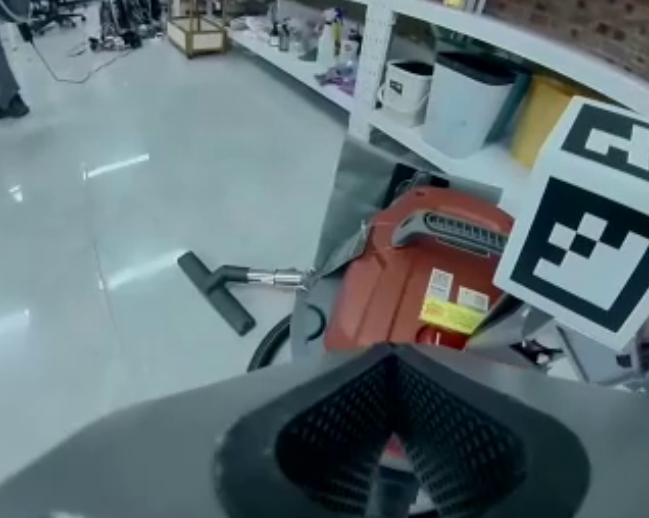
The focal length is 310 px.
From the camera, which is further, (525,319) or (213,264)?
(213,264)

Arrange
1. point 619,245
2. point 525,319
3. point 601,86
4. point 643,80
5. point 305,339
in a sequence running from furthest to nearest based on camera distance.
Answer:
point 643,80
point 601,86
point 305,339
point 525,319
point 619,245

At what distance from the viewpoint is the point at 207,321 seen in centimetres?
69.9

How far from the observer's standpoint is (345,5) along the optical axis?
57.55 inches

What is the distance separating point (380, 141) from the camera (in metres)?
1.20

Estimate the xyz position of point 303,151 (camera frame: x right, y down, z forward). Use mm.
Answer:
(-92, -407, 1147)

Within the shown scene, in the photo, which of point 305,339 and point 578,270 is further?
point 305,339

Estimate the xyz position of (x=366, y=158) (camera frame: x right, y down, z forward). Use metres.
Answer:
(0.060, -0.151, 0.442)

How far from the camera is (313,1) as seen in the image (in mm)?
1684

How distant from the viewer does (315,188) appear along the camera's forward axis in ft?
3.32

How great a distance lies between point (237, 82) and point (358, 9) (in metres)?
0.82

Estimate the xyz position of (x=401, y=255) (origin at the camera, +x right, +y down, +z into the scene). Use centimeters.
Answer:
(7.1, -0.2, 28.2)

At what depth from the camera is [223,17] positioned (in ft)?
5.74

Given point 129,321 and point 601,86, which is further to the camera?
point 129,321

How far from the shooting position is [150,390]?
0.59 metres

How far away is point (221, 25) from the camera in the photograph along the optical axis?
1779 millimetres

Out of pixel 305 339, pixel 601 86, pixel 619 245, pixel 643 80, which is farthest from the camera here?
pixel 643 80

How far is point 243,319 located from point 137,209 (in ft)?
1.71

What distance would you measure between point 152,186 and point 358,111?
0.78m

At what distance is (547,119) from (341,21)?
106.4 centimetres

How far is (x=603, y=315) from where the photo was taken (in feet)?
0.30

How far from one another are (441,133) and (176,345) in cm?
89.7

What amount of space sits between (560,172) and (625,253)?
39 millimetres
